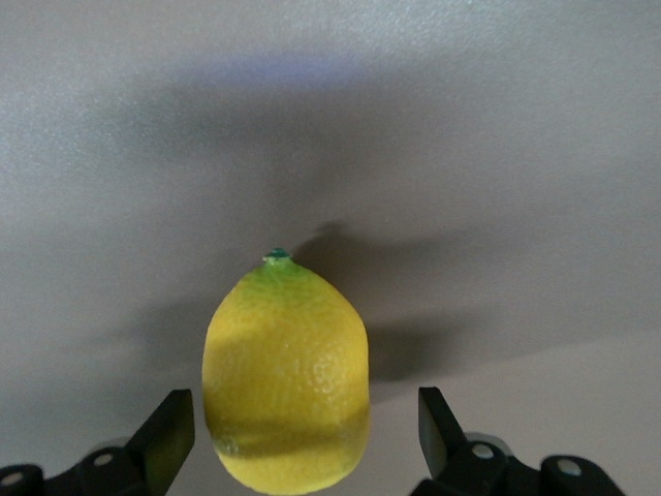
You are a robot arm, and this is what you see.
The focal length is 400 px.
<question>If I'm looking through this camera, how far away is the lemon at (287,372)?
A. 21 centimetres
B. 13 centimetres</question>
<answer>B.</answer>
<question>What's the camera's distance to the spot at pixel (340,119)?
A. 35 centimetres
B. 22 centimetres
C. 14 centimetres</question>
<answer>C.</answer>
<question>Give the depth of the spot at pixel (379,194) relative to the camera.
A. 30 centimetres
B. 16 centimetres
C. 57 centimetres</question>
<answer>B.</answer>
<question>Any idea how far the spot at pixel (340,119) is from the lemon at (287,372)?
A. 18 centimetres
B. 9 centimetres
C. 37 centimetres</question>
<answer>B.</answer>
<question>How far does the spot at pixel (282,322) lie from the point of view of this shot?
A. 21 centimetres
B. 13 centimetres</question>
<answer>B.</answer>
